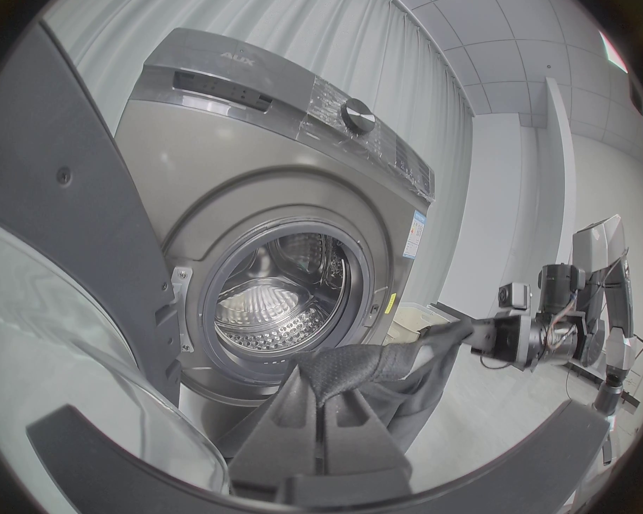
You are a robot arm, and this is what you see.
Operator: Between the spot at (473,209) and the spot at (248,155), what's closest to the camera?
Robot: The spot at (248,155).
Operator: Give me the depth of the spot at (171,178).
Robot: Around 0.154 m.
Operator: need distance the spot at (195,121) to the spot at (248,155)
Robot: Around 0.075 m.
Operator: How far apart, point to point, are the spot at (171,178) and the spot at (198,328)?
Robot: Around 0.199 m.
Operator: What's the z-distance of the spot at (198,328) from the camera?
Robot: Around 0.217 m.
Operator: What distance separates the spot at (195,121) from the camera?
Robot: Around 0.148 m.
